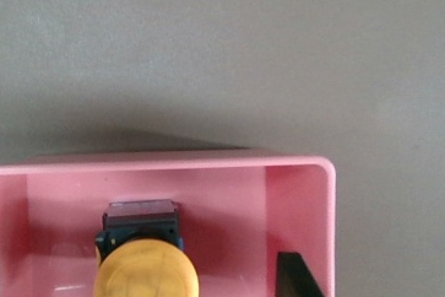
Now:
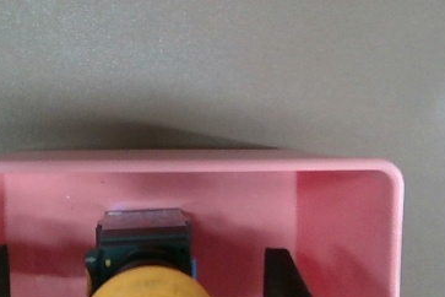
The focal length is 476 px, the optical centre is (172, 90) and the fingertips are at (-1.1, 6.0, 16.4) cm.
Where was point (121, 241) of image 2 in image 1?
[123, 224]
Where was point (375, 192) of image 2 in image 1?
[316, 181]
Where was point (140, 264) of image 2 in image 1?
[138, 238]
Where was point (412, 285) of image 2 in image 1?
[362, 258]
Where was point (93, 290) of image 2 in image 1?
[102, 259]
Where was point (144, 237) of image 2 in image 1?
[141, 221]
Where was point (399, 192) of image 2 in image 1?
[331, 180]
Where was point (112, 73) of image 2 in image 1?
[111, 89]
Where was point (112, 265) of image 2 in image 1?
[116, 242]
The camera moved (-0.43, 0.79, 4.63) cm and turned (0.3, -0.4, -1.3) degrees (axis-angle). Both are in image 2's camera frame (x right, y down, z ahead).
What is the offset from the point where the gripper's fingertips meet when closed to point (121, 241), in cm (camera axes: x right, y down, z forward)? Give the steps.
Same point in image 1: (123, 224)
Lens distortion: small, but the shift is too small to rely on once the turn is undone
Depth by eye ≈ 17.0 cm
Right of the camera = (x - centre x) * depth / focal length = (121 - 172) * 17.0 / 476 = -1.8 cm
Down from the camera = (y - centre y) * depth / focal length = (241 - 90) * 17.0 / 476 = 5.4 cm
From the fingertips = (right, down, depth) - fingertips = (-1.8, 5.4, 17.0) - (-1.1, 6.0, 16.4) = (-0.7, -0.6, 0.6) cm
Would closing now pinch that exact spot? maybe
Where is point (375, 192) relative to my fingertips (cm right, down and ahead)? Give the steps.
Same point in image 1: (316, 181)
Lens distortion: small
Without the rotation = (316, 181) rotated by (-0.3, 0.4, 1.3) degrees = (318, 187)
Disparity in x = 318 - 375 = -57 px
Pixels from centre = 318 - 172 = 146 px
Depth = (focal length * move right - pixels from centre * move ahead) / disparity = (476 * (-0.43) - 146 * 4.63) / (-57) = (-204.68 - 675.98) / (-57) = -880.66 / (-57) = 15.5 cm
Right of the camera = (x - centre x) * depth / focal length = (375 - 172) * 15.5 / 476 = 6.6 cm
Down from the camera = (y - centre y) * depth / focal length = (192 - 90) * 15.5 / 476 = 3.3 cm
From the fingertips = (right, down, depth) - fingertips = (6.6, 3.3, 15.5) - (-1.1, 6.0, 16.4) = (7.7, -2.7, -0.9) cm
Would closing now pinch that exact spot? no
